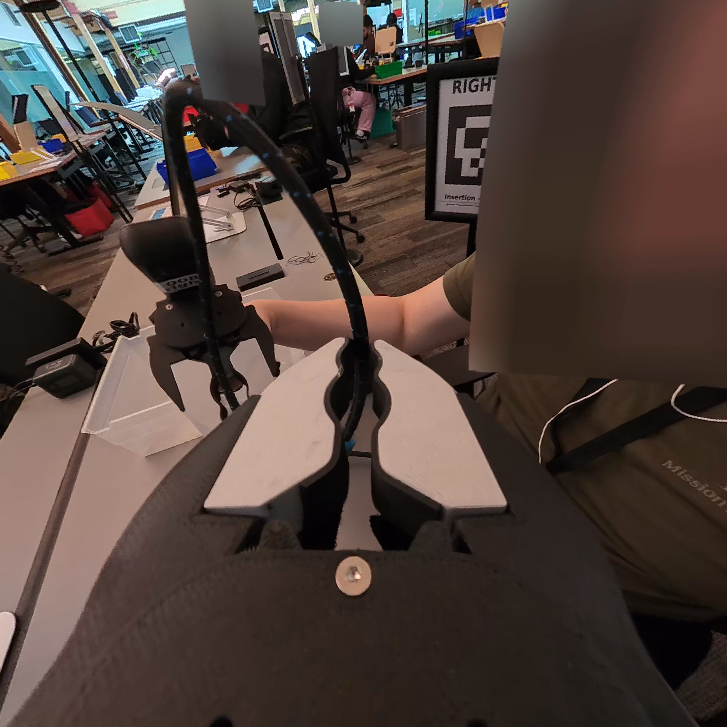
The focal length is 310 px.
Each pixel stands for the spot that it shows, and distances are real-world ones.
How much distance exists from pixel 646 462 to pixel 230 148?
2.77 meters

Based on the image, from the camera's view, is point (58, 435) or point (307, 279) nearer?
point (58, 435)

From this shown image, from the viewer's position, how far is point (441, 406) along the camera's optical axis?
0.301 feet

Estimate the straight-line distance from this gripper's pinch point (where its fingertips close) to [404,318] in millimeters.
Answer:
327

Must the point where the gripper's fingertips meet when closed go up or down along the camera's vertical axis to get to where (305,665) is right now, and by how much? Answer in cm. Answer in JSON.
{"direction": "down", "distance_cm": 4.8}

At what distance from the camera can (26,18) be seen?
4.06 meters

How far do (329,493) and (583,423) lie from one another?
13.60 inches

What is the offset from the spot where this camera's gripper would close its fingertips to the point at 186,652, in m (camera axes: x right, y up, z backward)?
(-0.023, -0.047, 0.103)

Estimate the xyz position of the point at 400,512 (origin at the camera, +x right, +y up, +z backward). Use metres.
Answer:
(0.009, -0.035, -0.071)

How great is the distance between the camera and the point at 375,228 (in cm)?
253.0

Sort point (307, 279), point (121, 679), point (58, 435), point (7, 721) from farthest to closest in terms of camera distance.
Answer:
point (307, 279) → point (58, 435) → point (7, 721) → point (121, 679)

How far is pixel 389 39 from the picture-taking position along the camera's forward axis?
157.73 inches

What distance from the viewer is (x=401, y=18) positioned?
474.2cm

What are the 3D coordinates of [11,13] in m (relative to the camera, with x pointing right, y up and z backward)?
(-4.855, 4.829, -4.203)

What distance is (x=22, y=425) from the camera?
22.77 inches

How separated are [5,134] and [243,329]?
22.318 ft

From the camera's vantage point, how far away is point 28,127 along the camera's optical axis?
121.52 inches

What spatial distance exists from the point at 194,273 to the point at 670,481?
1.388 feet

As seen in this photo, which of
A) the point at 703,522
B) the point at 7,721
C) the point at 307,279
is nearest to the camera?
the point at 703,522

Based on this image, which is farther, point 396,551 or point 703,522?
point 703,522

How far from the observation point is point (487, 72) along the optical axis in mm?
581

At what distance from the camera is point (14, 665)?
32.4 centimetres

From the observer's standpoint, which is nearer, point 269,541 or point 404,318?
point 269,541

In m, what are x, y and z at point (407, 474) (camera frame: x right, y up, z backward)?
(0.010, -0.026, -0.071)

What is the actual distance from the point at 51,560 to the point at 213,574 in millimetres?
555

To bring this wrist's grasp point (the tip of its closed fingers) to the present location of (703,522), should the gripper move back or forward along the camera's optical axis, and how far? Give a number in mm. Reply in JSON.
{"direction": "forward", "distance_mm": 97}

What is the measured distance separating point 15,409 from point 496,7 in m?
5.99
